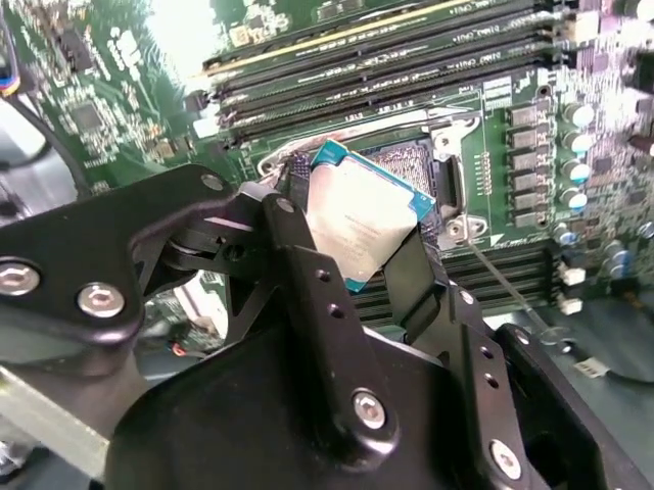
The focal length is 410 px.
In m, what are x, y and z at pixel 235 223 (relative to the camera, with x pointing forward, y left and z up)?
(0.102, 0.023, 0.005)

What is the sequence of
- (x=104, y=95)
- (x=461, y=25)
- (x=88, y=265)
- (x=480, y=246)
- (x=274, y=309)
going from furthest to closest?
(x=480, y=246)
(x=104, y=95)
(x=461, y=25)
(x=274, y=309)
(x=88, y=265)

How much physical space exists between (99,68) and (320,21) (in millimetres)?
98

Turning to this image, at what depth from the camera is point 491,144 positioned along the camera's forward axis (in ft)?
0.601

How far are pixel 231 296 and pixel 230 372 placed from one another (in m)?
0.046

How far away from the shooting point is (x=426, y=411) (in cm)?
7.6

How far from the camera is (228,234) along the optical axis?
0.101 m

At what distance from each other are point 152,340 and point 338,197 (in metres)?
0.208

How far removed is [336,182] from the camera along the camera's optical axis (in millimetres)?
139

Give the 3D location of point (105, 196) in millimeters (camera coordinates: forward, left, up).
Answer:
(81, 44, 9)

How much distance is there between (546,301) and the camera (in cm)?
22.3

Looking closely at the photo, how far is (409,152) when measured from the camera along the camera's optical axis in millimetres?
184

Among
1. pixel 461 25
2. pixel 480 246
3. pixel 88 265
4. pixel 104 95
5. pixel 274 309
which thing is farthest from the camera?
pixel 480 246

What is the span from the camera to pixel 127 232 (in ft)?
0.247

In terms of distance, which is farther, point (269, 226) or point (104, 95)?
point (104, 95)

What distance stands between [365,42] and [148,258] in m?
0.125

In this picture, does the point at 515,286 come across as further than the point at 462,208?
Yes

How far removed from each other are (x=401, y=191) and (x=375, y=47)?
0.210 ft

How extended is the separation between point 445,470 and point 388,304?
0.166 meters

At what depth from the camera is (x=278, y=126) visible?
0.181 m

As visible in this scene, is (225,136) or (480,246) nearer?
(225,136)

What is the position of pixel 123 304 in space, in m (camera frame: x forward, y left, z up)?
(0.062, 0.031, -0.010)

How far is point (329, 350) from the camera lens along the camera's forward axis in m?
0.068
